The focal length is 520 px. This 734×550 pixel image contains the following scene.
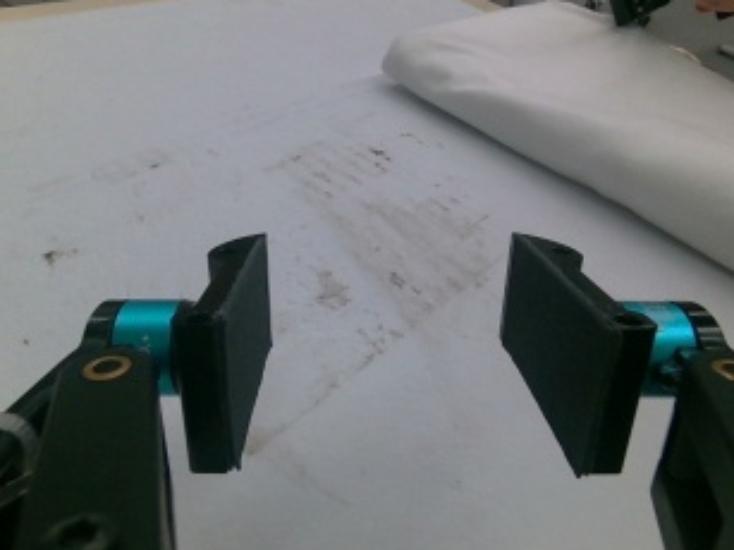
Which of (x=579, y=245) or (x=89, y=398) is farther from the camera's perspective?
(x=579, y=245)

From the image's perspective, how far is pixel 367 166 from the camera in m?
0.291

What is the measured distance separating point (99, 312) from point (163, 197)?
17.4 cm

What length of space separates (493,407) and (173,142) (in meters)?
0.211

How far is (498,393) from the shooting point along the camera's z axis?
0.640 feet

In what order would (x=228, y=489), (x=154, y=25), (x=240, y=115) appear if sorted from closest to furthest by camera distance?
(x=228, y=489) < (x=240, y=115) < (x=154, y=25)

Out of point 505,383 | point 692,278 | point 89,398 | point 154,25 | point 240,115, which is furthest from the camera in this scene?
point 154,25

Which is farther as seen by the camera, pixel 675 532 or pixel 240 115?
pixel 240 115

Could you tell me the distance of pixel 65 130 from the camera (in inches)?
10.56

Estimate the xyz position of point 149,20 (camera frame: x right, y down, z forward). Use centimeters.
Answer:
(-16.6, -19.5, 38.5)

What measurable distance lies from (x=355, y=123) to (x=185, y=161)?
111mm

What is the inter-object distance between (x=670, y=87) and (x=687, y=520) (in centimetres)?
44.9

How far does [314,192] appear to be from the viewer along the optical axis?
0.264m

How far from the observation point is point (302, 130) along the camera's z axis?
0.308 metres

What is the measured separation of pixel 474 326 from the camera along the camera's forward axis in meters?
0.217

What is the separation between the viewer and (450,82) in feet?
1.114

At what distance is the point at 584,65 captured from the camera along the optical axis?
1.362ft

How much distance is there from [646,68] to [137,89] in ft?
1.307

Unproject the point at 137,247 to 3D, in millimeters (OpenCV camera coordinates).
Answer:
(-98, -12, 216)

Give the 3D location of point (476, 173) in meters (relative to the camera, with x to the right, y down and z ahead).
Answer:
(0.064, -0.059, 0.305)

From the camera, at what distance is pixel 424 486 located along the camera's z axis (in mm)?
164

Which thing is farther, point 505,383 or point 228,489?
point 505,383

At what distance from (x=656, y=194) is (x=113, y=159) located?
0.939 feet
